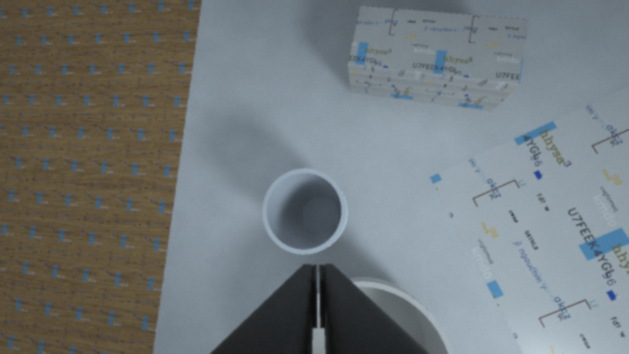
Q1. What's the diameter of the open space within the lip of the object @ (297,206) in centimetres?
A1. 6.0 cm

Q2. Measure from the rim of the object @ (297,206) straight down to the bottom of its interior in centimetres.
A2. 8.7 cm

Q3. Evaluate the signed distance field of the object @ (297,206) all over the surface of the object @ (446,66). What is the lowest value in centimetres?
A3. 10.5 cm

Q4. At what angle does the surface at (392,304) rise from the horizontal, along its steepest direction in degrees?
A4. 0°

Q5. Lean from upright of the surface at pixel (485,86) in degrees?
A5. 1°

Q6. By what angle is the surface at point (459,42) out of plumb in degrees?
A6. 90°

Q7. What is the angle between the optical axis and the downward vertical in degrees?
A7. 13°

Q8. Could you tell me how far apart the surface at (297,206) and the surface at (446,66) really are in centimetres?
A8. 18.8 cm

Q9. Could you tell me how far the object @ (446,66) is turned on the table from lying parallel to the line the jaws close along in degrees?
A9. 13°

